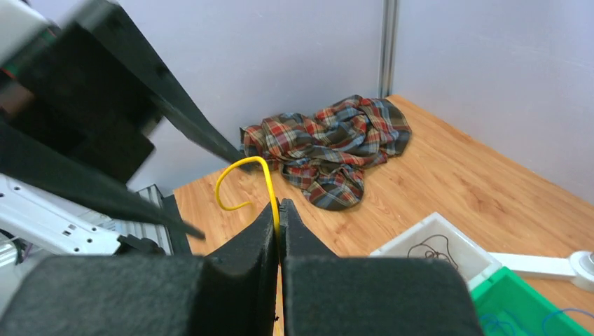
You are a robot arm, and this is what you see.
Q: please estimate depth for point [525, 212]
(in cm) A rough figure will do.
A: about 57 cm
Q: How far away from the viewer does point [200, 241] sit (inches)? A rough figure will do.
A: about 24 in
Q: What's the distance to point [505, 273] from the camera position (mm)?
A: about 414 mm
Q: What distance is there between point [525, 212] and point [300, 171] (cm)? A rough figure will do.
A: about 45 cm
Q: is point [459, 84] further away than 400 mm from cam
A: yep
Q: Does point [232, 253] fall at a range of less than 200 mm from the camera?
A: yep
